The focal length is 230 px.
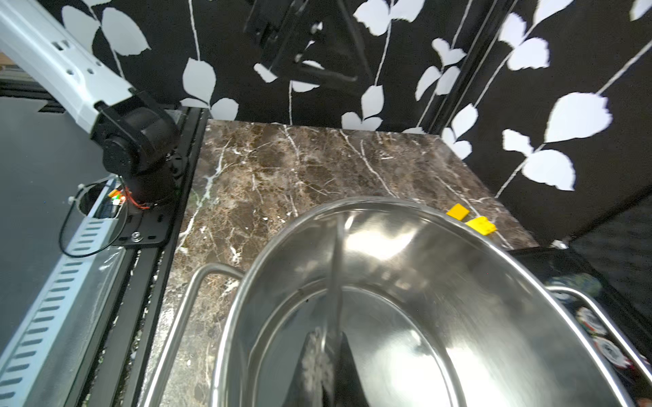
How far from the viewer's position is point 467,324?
25.3 cm

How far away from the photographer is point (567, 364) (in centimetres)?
17.7

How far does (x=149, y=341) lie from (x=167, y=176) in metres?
0.22

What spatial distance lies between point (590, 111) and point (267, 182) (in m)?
0.64

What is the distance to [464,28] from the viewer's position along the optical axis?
0.61m

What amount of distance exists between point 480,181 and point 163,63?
0.84 metres

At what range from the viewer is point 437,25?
0.59 metres

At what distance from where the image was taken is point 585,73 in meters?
0.44

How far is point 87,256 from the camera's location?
296mm

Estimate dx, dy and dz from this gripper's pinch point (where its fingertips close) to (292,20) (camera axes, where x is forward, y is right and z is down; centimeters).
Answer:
(5.4, -2.0, -16.6)

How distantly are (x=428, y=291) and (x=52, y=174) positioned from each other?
0.61 meters

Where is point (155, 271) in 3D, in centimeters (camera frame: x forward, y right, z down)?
(31.9, -23.4, 8.2)

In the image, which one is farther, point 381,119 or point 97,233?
point 381,119

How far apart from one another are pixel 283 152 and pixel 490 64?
1.996 feet

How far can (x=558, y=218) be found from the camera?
1.605 feet

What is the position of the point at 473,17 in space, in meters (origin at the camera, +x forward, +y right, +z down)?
(0.591, 0.391, -0.465)

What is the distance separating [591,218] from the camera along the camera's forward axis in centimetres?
44.1

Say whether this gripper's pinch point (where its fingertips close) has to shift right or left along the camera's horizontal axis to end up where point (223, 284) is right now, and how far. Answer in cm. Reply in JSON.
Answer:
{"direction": "left", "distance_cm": 13.9}

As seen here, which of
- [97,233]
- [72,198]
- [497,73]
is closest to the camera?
[97,233]

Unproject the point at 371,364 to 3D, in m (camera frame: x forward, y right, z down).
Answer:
(0.285, 0.061, 0.181)

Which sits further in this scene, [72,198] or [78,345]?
[72,198]

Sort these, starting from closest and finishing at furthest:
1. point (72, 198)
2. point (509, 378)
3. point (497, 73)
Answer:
point (509, 378) < point (72, 198) < point (497, 73)

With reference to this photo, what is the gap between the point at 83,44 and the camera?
47.7 cm

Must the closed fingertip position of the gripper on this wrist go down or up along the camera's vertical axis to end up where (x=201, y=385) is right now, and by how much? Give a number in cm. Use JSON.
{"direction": "down", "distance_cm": 12.6}

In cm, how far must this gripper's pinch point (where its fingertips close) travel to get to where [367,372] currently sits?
23.6

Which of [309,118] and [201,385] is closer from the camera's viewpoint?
[201,385]

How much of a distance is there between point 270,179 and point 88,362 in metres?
0.34
